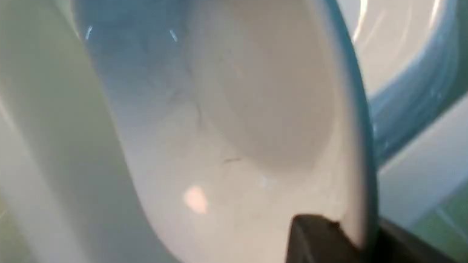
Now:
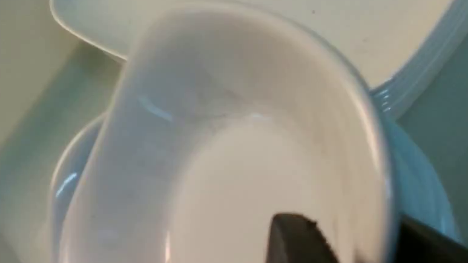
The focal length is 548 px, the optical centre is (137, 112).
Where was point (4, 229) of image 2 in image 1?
[62, 2]
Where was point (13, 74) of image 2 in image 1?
out of view
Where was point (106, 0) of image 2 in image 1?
out of view
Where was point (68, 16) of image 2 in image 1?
out of view
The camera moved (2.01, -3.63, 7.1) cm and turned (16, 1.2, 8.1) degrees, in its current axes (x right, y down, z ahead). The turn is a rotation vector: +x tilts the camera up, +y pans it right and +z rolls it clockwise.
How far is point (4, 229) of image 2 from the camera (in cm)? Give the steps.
Match in image 1: (62, 2)
Lens distortion: small
Without the rotation = (62, 2) rotated by (-16, -1.2, -8.1) degrees = (48, 168)
Shift in y = 168 - 229 = -61 px
Pixels from centre = 168 - 112 = 56 px
Depth = (focal length * move down - pixels from centre * move ahead) / shift = (548 * (-3.63) - 56 * 7.1) / (-61) = (-1989.24 - 397.6) / (-61) = -2386.84 / (-61) = 39.1 cm
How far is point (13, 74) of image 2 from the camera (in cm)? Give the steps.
Match in image 1: out of view, so can't triangulate
Estimated depth: about 41.3 cm
